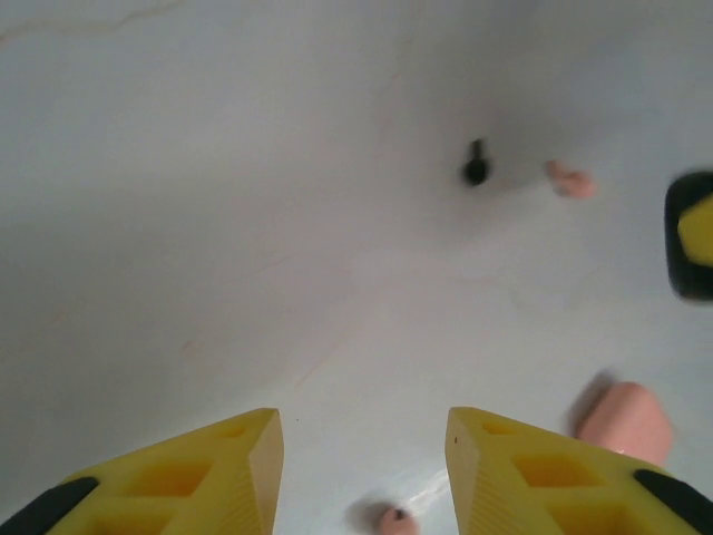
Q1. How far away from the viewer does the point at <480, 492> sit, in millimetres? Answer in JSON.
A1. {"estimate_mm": 70}

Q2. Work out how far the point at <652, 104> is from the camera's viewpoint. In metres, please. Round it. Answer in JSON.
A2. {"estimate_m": 0.37}

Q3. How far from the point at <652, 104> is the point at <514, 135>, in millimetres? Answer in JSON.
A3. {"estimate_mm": 190}

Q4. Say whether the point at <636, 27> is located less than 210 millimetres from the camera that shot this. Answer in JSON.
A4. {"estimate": false}

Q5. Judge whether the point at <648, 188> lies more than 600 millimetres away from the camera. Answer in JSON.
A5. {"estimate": false}

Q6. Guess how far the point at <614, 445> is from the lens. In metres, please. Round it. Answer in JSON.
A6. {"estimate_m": 0.22}

